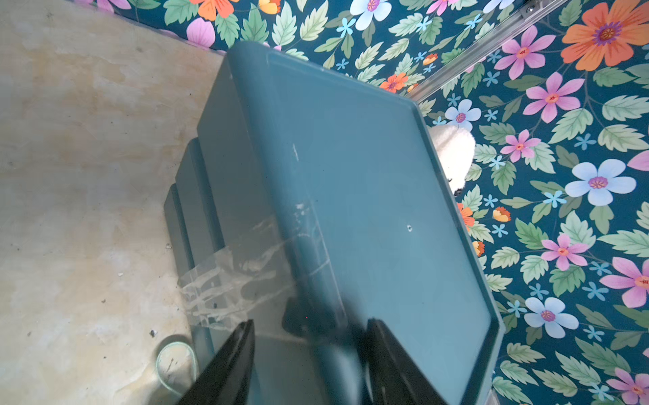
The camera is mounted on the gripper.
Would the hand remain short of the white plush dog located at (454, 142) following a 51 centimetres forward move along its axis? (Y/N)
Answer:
N
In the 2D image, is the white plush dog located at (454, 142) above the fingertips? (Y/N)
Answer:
Y
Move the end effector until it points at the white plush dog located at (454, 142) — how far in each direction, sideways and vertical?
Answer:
Right by 24.2 centimetres and up by 0.1 centimetres
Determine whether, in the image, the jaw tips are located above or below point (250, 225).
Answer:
Below
